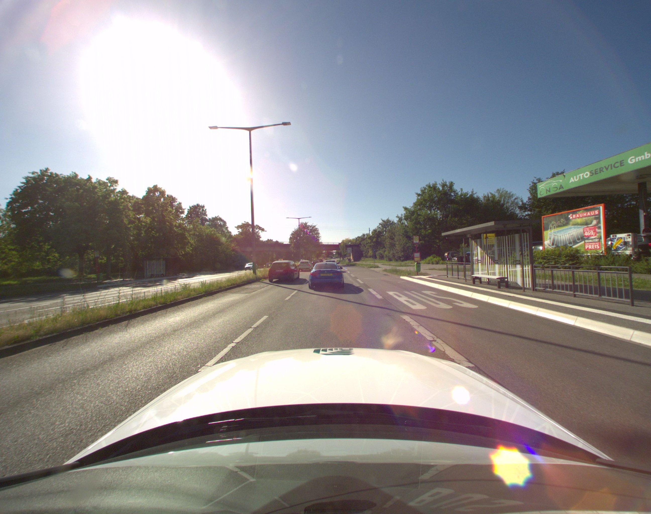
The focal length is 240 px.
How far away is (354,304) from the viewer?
27.5 feet

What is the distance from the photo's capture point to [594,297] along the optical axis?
23.6 feet

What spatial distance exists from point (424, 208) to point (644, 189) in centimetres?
2474

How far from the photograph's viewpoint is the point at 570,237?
1487 centimetres

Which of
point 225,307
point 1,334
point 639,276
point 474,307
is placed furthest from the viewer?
point 639,276

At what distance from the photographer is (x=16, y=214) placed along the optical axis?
2761 centimetres

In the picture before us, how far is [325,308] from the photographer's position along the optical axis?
7.68 metres

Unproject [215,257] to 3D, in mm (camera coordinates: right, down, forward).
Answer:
(-23940, 449, 50692)

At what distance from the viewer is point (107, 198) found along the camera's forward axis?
93.3ft

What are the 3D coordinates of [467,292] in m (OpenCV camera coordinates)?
(5.58, 1.47, 9.86)

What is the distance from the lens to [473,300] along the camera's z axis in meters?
8.83

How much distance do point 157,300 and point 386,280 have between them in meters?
13.5

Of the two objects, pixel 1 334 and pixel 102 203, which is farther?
pixel 102 203

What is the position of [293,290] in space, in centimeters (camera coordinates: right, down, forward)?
(-192, 181, 1295)

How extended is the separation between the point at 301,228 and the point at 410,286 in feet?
168

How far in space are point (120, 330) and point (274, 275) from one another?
10917 mm

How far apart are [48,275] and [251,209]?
37994 millimetres

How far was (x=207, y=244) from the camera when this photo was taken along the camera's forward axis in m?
48.8

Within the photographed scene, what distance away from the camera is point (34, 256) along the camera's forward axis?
3345 cm

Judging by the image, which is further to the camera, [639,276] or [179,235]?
[179,235]

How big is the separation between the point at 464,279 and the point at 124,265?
4922 cm

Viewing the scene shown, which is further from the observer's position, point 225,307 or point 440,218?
point 440,218

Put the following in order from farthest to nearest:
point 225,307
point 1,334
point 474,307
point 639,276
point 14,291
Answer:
point 14,291, point 639,276, point 225,307, point 474,307, point 1,334
